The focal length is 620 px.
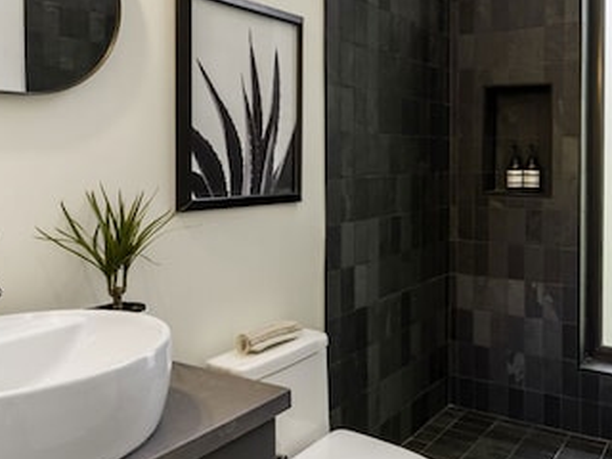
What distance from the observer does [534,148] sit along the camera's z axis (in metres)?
2.66

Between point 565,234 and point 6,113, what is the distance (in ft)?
6.76

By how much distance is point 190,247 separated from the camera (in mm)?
1731

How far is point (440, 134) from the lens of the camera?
8.92ft

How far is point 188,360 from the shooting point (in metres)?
1.75

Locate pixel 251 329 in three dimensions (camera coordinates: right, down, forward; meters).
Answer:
(-0.15, 0.29, 1.92)

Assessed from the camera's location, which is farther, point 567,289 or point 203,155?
point 567,289

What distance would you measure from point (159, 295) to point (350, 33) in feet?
3.74

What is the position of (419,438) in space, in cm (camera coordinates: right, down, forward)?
(49, 86, 264)

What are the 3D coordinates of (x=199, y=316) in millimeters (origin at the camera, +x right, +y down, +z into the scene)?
(-272, 226, 1762)

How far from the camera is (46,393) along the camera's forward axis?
872 mm

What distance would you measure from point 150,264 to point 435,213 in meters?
1.46

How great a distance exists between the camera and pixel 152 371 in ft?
3.31

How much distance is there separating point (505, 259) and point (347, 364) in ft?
2.95

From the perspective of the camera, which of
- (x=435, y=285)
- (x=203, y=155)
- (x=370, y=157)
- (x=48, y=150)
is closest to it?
(x=48, y=150)

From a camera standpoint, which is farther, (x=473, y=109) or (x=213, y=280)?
(x=473, y=109)

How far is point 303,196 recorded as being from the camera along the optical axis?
207cm

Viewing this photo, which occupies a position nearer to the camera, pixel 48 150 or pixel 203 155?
pixel 48 150

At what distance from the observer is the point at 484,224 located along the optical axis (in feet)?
8.94

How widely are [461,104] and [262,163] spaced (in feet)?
4.09

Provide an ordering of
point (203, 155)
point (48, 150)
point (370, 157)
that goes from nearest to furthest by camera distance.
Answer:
point (48, 150) → point (203, 155) → point (370, 157)

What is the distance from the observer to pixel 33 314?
49.4 inches

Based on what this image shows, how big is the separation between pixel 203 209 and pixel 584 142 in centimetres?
164
